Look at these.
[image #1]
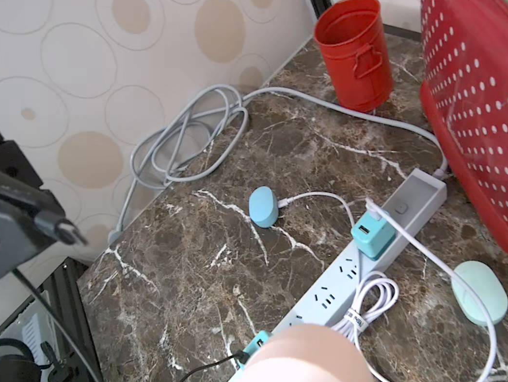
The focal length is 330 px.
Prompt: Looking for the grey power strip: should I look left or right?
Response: Right.

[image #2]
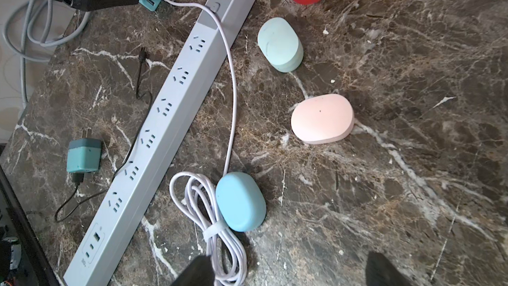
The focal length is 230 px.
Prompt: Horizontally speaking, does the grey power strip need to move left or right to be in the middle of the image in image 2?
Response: Right.

